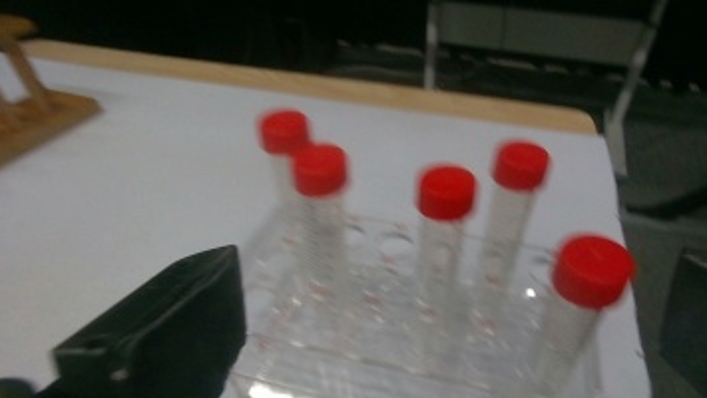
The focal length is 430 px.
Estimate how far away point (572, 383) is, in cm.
15.4
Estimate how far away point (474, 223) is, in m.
0.325
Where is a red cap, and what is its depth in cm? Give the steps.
Pixel: (594, 267)
Edges: (559, 260), (627, 283)
Apparent span = √((627 - 559)² + (283 - 260)²) = 72 px
True span ≈ 1.8 cm
Distance = focal length × true span / apparent span = 430 × 1.8 / 72 = 10.8 cm
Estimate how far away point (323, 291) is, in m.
0.190
